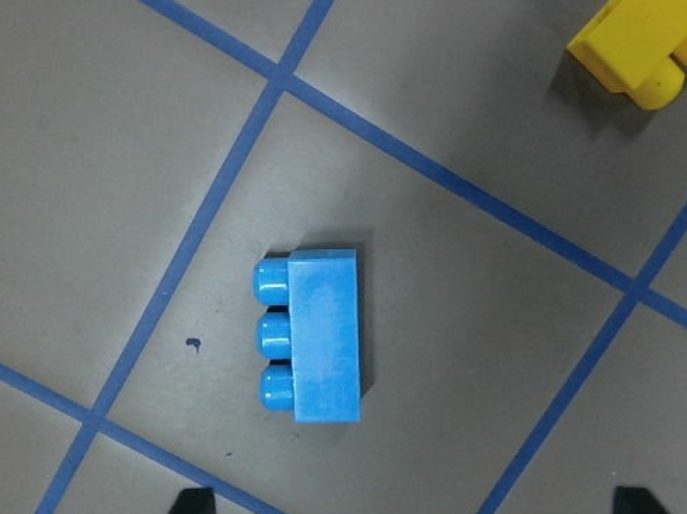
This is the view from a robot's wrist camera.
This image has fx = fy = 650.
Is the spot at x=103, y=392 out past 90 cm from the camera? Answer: no
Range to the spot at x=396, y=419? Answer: 39.7 cm
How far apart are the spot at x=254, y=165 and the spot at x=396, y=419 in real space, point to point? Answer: 17.5 cm
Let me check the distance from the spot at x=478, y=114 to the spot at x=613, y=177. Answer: 8.6 cm
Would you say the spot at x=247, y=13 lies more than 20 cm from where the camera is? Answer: yes
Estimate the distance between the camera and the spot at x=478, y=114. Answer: 36.3 cm
